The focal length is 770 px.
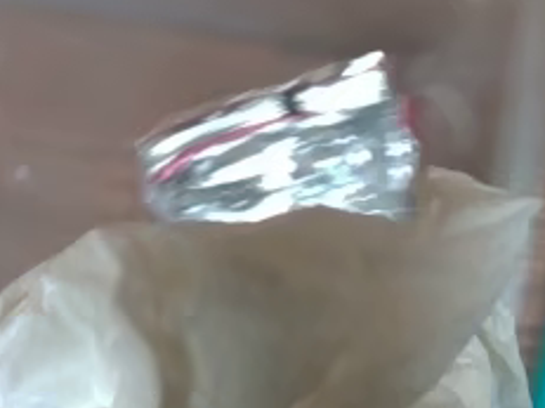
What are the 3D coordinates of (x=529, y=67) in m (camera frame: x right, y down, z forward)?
(0.079, -0.042, 0.228)

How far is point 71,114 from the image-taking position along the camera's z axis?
0.38 m

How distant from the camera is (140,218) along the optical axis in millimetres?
356

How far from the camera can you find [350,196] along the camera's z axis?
0.28m

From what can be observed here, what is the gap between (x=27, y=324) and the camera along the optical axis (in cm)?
13.0

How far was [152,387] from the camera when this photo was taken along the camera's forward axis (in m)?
0.12

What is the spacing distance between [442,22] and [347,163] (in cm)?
6.3

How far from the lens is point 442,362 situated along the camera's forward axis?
89 mm

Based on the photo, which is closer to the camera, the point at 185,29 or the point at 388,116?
the point at 388,116

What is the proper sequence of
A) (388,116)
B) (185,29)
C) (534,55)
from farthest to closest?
(185,29)
(388,116)
(534,55)

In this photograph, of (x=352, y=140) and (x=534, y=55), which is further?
(x=352, y=140)

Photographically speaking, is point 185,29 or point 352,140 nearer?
point 352,140

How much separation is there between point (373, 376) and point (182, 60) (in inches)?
11.52

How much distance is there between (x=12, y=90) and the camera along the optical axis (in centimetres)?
38.5

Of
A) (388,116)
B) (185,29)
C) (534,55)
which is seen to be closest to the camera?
(534,55)

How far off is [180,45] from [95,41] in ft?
0.14

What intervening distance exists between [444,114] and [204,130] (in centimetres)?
10.5

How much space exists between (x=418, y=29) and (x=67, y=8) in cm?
17.0

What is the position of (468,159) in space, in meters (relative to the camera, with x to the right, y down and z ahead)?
(0.083, -0.019, 0.316)

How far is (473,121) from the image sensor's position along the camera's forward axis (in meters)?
0.32

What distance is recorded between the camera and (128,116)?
14.47 inches

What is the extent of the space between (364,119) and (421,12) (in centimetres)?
4.4

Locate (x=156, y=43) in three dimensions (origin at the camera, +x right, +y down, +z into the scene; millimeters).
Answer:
(-51, -74, 368)
